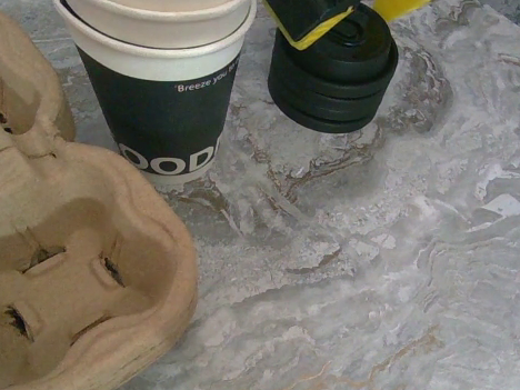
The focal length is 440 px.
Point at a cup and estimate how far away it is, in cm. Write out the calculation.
Position in the image: (153, 29)
Endpoints: (83, 20), (243, 20)
Span in the image = 243 − 83 = 160 px
Real span ≈ 6.5 cm
Distance from the camera = focal length × real span / span in the image = 440 × 6.5 / 160 = 17.9 cm
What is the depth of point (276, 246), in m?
0.274
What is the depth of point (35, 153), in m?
0.195
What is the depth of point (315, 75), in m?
0.292
